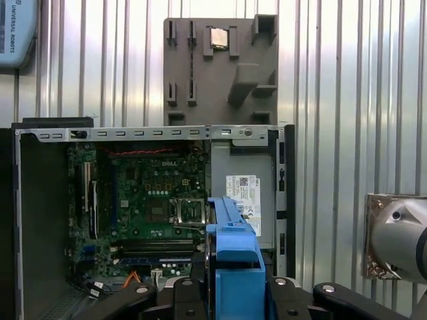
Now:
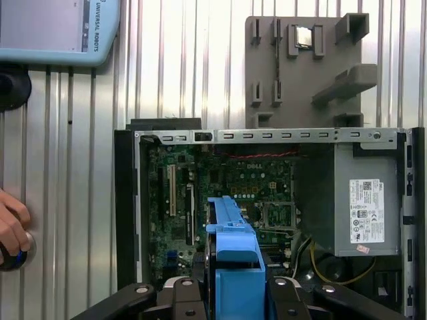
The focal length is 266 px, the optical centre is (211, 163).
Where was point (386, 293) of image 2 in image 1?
hidden
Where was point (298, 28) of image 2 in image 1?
[213, 29]
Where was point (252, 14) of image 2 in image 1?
[169, 15]
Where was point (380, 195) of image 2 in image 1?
[257, 190]
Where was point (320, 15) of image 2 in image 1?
[238, 15]
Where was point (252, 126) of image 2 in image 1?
[166, 124]
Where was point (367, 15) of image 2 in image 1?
[275, 16]
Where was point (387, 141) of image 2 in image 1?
[259, 138]
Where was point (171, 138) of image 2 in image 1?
[48, 136]
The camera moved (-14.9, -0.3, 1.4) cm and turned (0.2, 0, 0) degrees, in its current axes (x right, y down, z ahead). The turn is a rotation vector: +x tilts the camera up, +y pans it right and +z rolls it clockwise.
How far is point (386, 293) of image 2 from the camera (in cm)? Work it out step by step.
Same point in image 1: hidden, so can't triangulate
Depth by eye: about 32.4 cm
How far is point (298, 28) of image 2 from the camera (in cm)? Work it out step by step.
Same point in image 1: (213, 29)
Lens distortion: small
With the camera's turn undone = (213, 29) rotated by (-0.2, 0, 0) degrees = (213, 30)
Disparity in x = 213 - 298 = -85 px
Pixels from centre = 213 - 211 = 2 px
Depth = (focal length * move right - pixels from centre * move ahead) / disparity = (266 * (-14.9) - 2 * 1.4) / (-85) = (-3963.4 - 2.8) / (-85) = -3966.2 / (-85) = 46.7 cm
